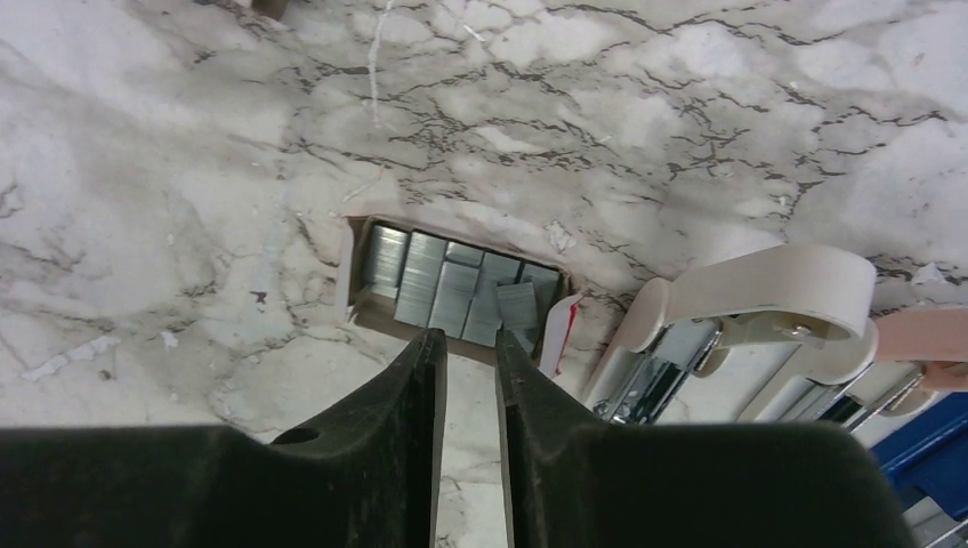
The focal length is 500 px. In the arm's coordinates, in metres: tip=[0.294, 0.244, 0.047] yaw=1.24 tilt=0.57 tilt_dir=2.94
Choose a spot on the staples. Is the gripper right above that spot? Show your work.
Staples: pixel (457, 288)
Spot straight below the gripper: (479, 306)
Error right in the image: about -0.008 m
Error up in the image: about 0.007 m
Image right, in the arm's axes = (cos(yaw), sin(yaw)) = (cos(1.24), sin(1.24)) = (0.325, 0.946)
Image up, in the arm's axes = (-sin(yaw), cos(yaw)) = (-0.946, 0.325)
Move = error right * image right + error up * image up = -0.008 * (0.325, 0.946) + 0.007 * (-0.946, 0.325) = (-0.009, -0.005) m
Target = tip + move = (0.294, 0.244) + (-0.009, -0.005) = (0.285, 0.239) m
Length of the move = sqrt((-0.009)^2 + (-0.005)^2) = 0.010 m
Lined up (within 0.02 m)? 0.010 < 0.02, so yes
